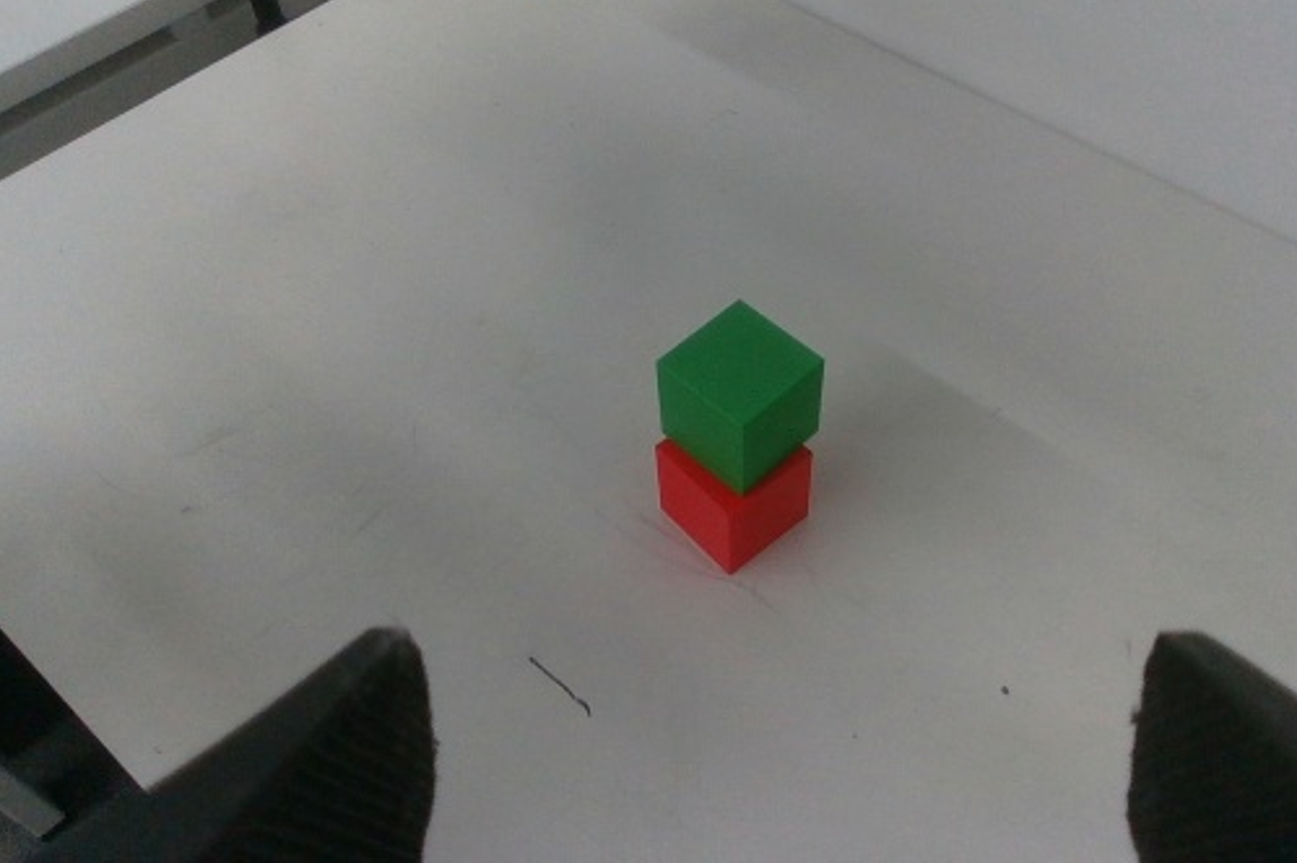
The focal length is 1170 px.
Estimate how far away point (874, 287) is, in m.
0.652
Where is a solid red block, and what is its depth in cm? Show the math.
Position in the image: (731, 523)
Opposite edges: (660, 504), (806, 512)
Span in pixels = √((806 − 660)² + (512 − 504)²) = 146 px
Real span ≈ 6.7 cm
Depth = focal length × real span ÷ span in pixels = 1170 × 6.7 ÷ 146 = 53.7 cm
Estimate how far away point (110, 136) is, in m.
0.717
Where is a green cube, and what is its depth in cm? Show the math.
Position in the image: (736, 373)
Opposite edges: (679, 343), (799, 442)
Span in pixels = √((799 − 679)² + (442 − 343)²) = 156 px
Real span ≈ 6.7 cm
Depth = focal length × real span ÷ span in pixels = 1170 × 6.7 ÷ 156 = 50.2 cm
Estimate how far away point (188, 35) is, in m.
0.866
